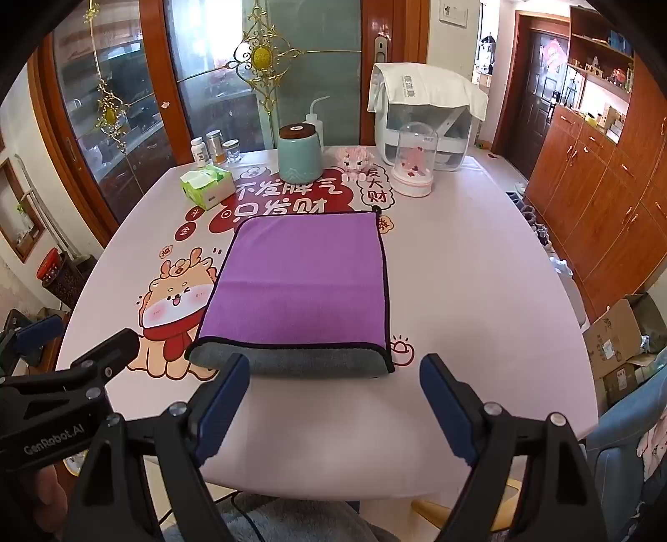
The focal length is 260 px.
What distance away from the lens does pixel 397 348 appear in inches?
13.65

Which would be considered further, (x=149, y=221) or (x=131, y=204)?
(x=131, y=204)

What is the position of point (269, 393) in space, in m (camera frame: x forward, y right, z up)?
(0.311, -0.086, -0.142)

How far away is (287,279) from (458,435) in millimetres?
369

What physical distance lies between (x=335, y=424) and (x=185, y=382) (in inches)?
8.94

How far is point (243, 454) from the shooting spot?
0.855ft

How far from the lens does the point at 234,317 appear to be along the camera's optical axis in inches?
14.78

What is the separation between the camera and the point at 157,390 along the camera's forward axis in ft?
0.995

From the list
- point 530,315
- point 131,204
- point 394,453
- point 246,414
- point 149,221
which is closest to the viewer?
point 394,453

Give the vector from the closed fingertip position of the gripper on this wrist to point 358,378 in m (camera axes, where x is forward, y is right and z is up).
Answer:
(0.194, 0.031, -0.085)

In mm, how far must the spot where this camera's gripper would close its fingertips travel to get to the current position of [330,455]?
216

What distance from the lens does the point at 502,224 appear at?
1.663 ft

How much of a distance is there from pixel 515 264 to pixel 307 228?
1.441ft

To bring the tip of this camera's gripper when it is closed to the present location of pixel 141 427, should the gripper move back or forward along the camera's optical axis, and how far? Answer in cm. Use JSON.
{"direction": "back", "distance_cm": 6.8}

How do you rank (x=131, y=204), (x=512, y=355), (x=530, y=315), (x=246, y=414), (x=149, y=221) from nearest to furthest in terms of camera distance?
(x=246, y=414) → (x=512, y=355) → (x=530, y=315) → (x=149, y=221) → (x=131, y=204)

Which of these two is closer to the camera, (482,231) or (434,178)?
(482,231)

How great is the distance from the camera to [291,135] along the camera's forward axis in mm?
501

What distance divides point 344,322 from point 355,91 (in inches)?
28.31

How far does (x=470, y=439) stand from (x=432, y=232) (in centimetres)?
47.6

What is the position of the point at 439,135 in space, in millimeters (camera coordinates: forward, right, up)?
(548, 278, 401)

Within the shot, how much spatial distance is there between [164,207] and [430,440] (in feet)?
2.654

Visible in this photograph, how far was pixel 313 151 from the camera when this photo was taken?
538 mm

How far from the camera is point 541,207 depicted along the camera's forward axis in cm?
156.2

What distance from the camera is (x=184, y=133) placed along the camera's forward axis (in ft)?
2.197

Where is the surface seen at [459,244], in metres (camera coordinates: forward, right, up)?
(0.465, 0.251, 0.085)

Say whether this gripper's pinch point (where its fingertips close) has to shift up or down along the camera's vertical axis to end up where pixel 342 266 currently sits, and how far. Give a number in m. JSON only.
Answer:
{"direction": "up", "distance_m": 0.071}

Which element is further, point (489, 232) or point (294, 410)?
point (489, 232)
